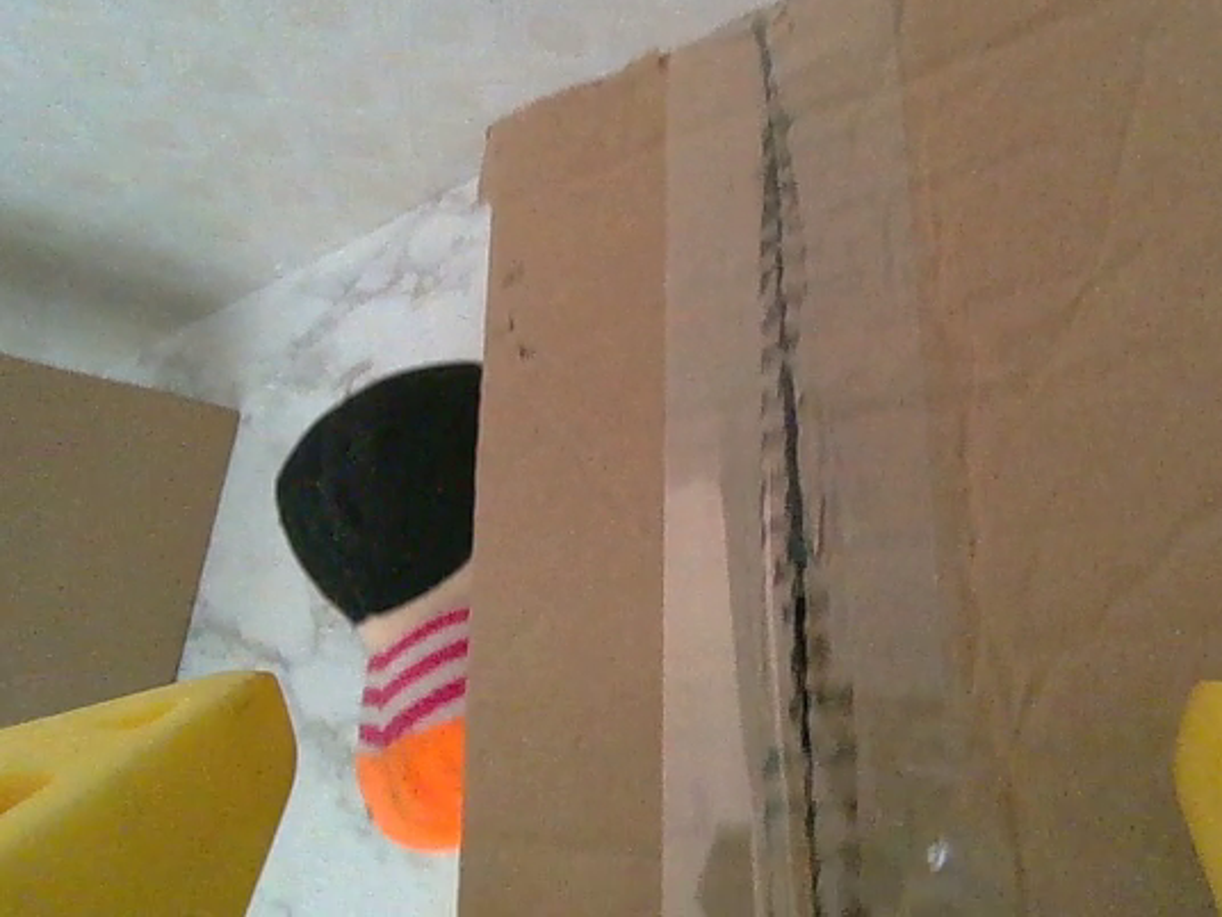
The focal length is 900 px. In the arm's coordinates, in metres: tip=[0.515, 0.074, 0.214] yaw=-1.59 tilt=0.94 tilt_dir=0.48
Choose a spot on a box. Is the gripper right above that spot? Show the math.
Box: pixel (908, 448)
Where the gripper would land: (866, 721)
Gap right in the picture ≈ 0.009 m
Gap up in the picture ≈ 0.035 m
Picture right, in the arm's axes = (cos(yaw), sin(yaw)) = (cos(-1.59), sin(-1.59)) = (-0.019, -1.000)
Picture up, in the arm's axes = (-sin(yaw), cos(yaw)) = (1.000, -0.019)
Move = gap right * picture right + gap up * picture up = 0.009 * (-0.019, -1.000) + 0.035 * (1.000, -0.019) = (0.035, -0.010) m
Target = tip + move = (0.515, 0.074) + (0.035, -0.010) = (0.550, 0.064) m
Distance to move = sqrt(0.035^2 + (-0.010)^2) = 0.036 m
Lined up (within 0.02 m)? 0.036 >= 0.02, so no
